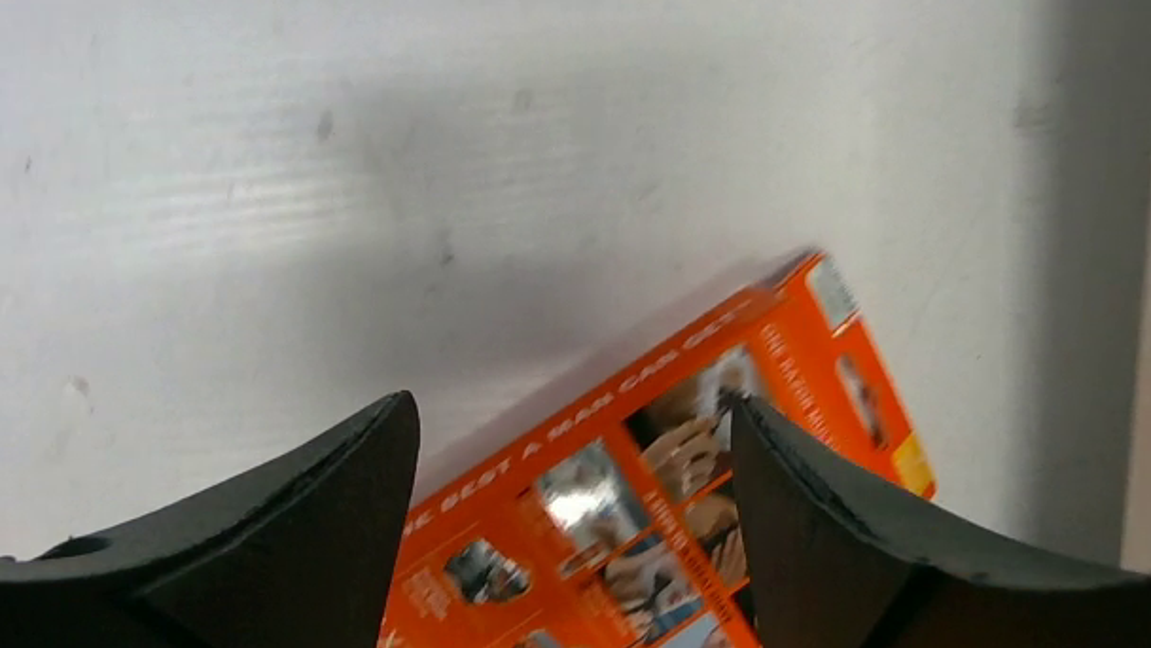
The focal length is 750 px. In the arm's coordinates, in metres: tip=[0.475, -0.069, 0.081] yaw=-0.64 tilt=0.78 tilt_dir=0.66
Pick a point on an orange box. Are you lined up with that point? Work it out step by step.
Orange box: at (570, 616)
Going straight down, the gripper lands at: (528, 350)
Gap right in the image: about 0.007 m
Gap up in the image: about -0.070 m
Image right, in the arm's axes = (cos(yaw), sin(yaw)) = (cos(-0.64), sin(-0.64)) = (0.802, -0.597)
Image up, in the arm's axes = (-sin(yaw), cos(yaw)) = (0.597, 0.802)
Move = gap right * image right + gap up * image up = 0.007 * (0.802, -0.597) + (-0.070) * (0.597, 0.802) = (-0.036, -0.060) m
Goal = tip + move = (0.475, -0.069) + (-0.036, -0.060) = (0.439, -0.129) m
Length of the move = sqrt((-0.036)^2 + (-0.060)^2) = 0.070 m
Lined up (within 0.02 m)? 0.070 >= 0.02, so no
